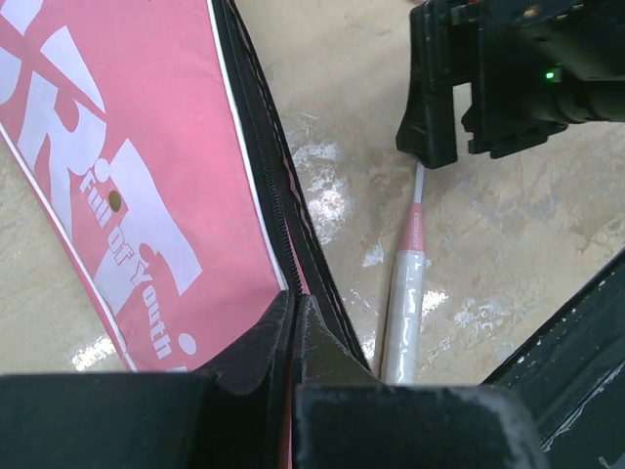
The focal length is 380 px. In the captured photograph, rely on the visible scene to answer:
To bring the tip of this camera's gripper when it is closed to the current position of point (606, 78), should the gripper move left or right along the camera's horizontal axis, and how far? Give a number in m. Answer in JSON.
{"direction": "right", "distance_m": 0.121}

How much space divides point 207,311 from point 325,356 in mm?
90

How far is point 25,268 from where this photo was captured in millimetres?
284

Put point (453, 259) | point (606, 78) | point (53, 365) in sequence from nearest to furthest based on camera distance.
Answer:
1. point (606, 78)
2. point (53, 365)
3. point (453, 259)

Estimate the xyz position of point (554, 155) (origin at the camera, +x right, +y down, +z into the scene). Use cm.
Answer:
(23.5, -8.2, 37.7)

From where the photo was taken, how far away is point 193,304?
16.6cm

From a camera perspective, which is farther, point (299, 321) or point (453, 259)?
point (453, 259)

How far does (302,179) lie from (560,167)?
10.19 inches

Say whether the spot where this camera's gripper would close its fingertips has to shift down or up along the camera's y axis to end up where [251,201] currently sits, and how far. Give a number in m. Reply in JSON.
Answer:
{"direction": "up", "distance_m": 0.039}

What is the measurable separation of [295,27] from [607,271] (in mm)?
378

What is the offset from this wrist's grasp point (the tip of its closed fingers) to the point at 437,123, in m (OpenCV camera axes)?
(0.085, -0.098, 0.098)

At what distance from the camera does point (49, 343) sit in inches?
10.87

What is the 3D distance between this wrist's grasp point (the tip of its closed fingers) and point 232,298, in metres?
0.027

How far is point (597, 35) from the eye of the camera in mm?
130

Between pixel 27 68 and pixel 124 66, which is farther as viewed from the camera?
pixel 27 68

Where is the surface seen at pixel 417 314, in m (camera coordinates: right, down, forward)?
(0.083, 0.065, 0.321)

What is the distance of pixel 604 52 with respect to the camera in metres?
0.134

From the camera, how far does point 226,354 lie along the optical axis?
87mm

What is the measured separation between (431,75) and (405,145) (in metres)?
0.083

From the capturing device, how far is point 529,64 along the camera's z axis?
0.656ft

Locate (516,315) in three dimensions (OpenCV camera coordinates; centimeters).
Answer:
(17.5, 6.9, 33.6)

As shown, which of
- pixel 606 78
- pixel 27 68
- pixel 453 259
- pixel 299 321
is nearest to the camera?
pixel 299 321

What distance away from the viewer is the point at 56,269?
28.7 centimetres

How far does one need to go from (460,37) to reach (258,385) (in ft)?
0.771

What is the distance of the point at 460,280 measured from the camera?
0.335 meters

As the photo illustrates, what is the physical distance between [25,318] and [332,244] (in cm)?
23.8

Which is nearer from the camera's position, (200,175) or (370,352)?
(200,175)
